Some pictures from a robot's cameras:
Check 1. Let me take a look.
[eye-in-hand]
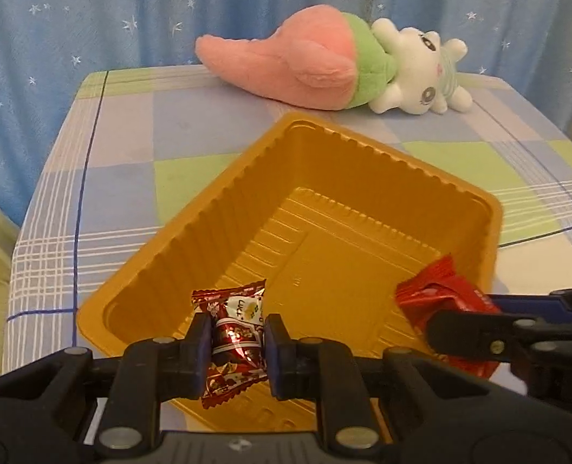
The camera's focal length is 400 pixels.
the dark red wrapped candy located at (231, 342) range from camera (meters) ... 0.142
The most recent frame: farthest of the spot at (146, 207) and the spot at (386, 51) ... spot at (386, 51)
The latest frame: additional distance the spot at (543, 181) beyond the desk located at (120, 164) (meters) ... 0.072
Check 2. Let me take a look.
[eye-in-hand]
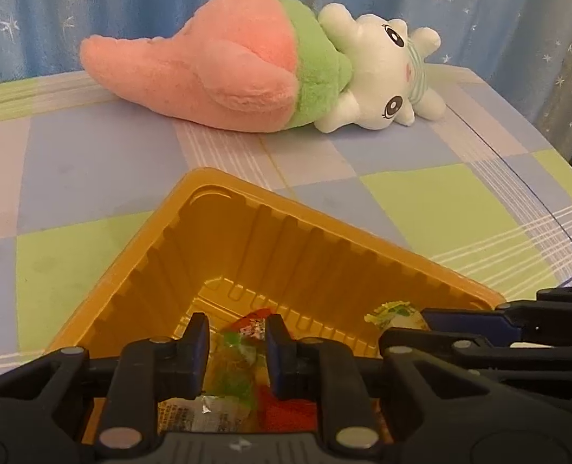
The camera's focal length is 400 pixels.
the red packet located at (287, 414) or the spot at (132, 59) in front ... red packet located at (287, 414)
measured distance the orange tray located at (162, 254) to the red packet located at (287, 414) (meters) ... 0.104
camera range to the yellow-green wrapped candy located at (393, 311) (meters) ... 0.194
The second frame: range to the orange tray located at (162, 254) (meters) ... 0.204
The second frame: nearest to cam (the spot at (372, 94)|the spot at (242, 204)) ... spot at (242, 204)
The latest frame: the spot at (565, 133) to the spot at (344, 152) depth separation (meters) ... 0.678
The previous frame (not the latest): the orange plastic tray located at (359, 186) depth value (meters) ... 0.363
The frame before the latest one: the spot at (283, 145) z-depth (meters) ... 0.347
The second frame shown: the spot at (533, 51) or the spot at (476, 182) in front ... spot at (476, 182)
